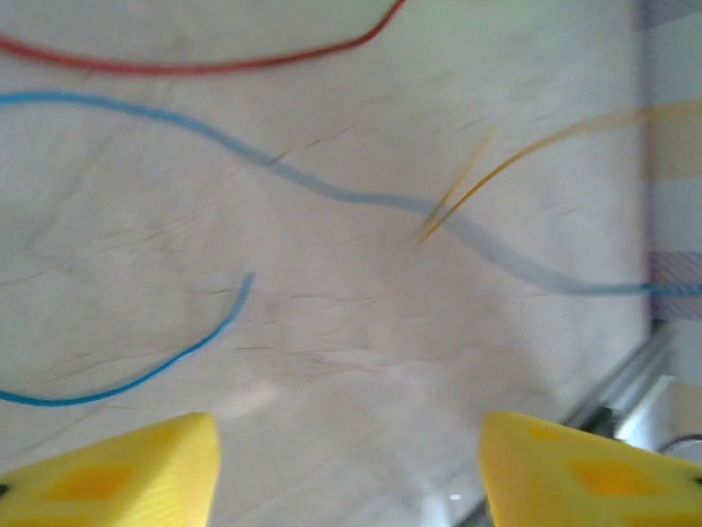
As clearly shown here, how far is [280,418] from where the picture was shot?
0.630 feet

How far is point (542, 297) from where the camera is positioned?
0.341 metres

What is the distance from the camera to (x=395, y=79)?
0.755 ft

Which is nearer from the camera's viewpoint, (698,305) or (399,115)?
(399,115)

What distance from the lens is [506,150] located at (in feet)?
0.987

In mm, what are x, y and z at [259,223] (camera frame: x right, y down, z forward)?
(-38, -16, 183)

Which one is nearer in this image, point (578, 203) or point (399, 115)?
point (399, 115)

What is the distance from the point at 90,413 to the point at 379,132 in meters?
0.173

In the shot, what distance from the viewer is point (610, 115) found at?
415 mm

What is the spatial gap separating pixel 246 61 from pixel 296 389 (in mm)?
139

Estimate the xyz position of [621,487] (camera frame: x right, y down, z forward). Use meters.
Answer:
(0.042, 0.035, 0.068)

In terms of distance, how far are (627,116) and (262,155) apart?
41.8 cm

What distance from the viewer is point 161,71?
0.155m

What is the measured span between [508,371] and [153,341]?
0.799 ft

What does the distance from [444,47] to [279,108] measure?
123mm

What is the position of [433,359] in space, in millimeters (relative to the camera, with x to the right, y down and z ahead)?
(47, 56, 258)

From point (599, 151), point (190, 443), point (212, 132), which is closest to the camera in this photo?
point (190, 443)

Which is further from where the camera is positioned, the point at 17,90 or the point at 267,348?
the point at 267,348

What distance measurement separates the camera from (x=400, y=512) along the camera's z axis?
0.802 feet

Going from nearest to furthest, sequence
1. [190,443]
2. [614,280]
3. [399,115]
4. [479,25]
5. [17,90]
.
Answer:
[190,443]
[17,90]
[399,115]
[479,25]
[614,280]

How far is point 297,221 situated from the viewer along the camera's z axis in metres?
0.194

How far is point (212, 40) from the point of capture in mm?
167

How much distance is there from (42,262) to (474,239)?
0.745 ft
